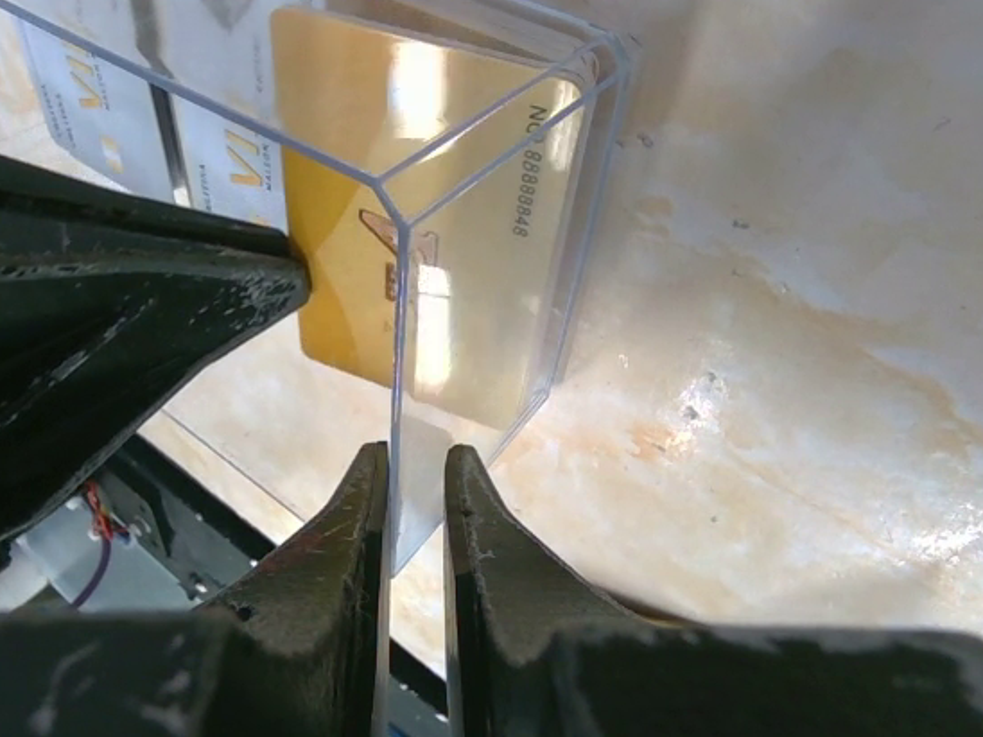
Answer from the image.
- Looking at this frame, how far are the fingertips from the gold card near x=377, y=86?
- 7.0 cm
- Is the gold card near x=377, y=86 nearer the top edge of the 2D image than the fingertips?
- yes
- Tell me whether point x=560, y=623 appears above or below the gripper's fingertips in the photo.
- below
